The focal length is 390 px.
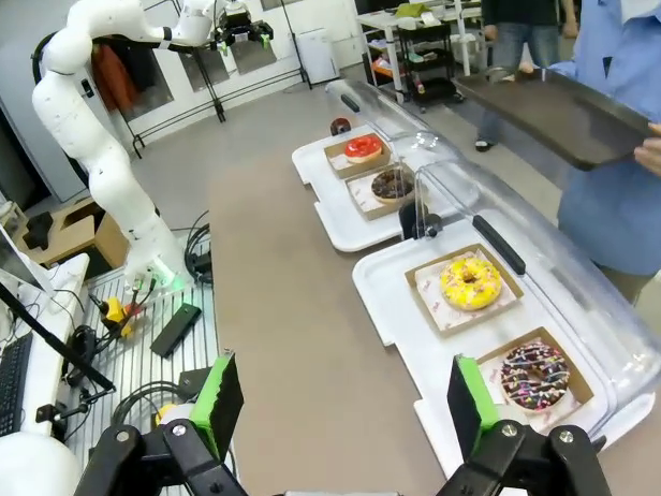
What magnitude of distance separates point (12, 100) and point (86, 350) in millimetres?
3604

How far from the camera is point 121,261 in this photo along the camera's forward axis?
2.385 metres

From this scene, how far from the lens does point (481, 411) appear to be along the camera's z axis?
0.103 meters

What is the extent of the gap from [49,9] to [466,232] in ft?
13.080

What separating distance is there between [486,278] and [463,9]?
122.32 inches

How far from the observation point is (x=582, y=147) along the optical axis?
48.2 cm

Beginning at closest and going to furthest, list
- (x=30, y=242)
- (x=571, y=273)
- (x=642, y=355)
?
(x=642, y=355), (x=571, y=273), (x=30, y=242)

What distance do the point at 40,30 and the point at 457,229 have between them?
399.7cm

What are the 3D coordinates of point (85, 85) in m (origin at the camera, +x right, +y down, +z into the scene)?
(-2.380, -1.603, 3.043)

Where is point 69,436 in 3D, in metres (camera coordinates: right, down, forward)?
(-0.625, 0.446, 0.704)

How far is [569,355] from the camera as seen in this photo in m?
0.438

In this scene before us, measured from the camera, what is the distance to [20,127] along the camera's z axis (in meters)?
2.930

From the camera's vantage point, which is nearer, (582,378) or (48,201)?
(582,378)

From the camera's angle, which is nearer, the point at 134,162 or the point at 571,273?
the point at 571,273

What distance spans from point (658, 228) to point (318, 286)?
65.7 cm

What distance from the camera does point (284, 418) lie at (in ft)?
1.705

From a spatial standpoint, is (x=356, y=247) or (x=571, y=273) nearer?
(x=571, y=273)

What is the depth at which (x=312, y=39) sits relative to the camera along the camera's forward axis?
3518 millimetres

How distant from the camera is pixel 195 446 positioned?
0.296 feet

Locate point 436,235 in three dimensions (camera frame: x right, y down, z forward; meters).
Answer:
(0.183, -0.022, 0.660)

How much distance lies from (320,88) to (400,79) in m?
0.987

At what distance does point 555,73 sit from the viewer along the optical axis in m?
0.654

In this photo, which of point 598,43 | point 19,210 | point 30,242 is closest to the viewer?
point 598,43
